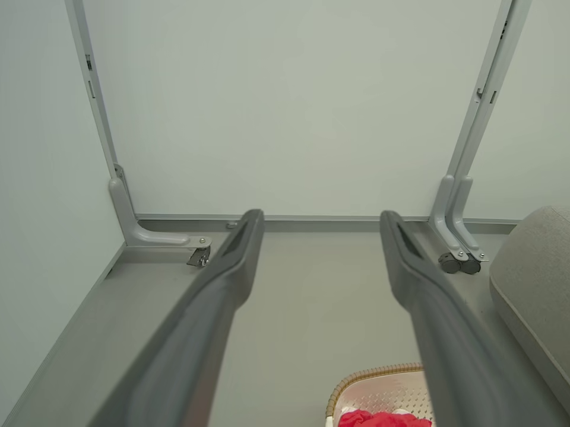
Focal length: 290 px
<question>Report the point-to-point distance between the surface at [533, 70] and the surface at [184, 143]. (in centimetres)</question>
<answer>95 centimetres</answer>
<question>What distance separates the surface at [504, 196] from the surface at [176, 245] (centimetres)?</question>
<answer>103 centimetres</answer>
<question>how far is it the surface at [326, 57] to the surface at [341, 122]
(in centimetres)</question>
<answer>16 centimetres</answer>
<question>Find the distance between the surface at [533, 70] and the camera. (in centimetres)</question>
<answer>69 centimetres</answer>
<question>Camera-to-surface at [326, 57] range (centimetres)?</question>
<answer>68 centimetres</answer>
